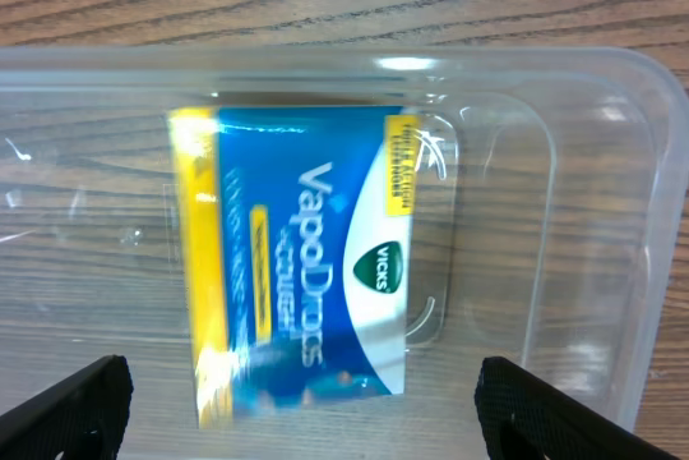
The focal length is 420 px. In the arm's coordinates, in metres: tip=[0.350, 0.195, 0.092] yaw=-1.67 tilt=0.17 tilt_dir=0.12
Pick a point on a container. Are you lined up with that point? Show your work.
Container: pixel (38, 228)
Spot straight below the gripper: (304, 281)
Error right in the picture ≈ -0.129 m
Error up in the picture ≈ 0.007 m
Picture right, in the arm's axes = (cos(yaw), sin(yaw)) = (cos(-1.67), sin(-1.67)) = (-0.099, -0.995)
Picture up, in the arm's axes = (-sin(yaw), cos(yaw)) = (0.995, -0.099)
Move = error right × picture right + error up × picture up = -0.129 × (-0.099, -0.995) + 0.007 × (0.995, -0.099) = (0.020, 0.128) m
Target = tip + move = (0.350, 0.195) + (0.020, 0.128) = (0.370, 0.323) m
Distance to move = √(0.020² + 0.128²) = 0.130 m
Lined up (within 0.02 m)? 0.130 ≥ 0.02, so no
